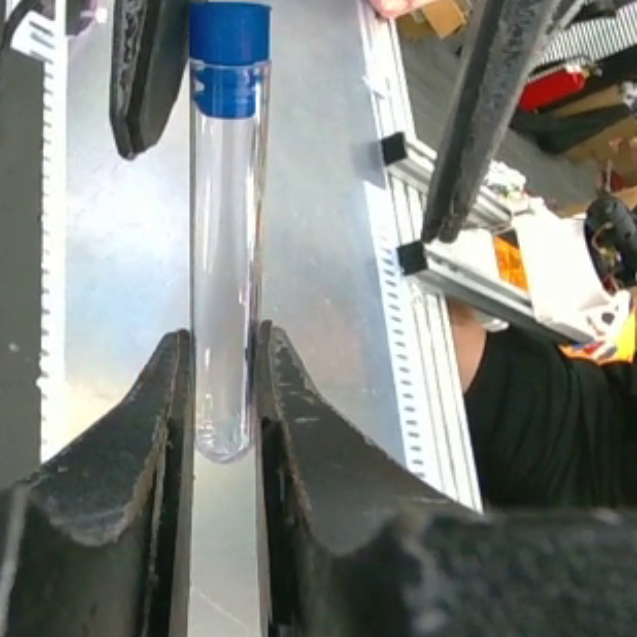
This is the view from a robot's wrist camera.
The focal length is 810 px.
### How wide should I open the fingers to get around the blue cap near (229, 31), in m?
roughly 0.012 metres

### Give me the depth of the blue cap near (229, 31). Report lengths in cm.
roughly 12.0 centimetres

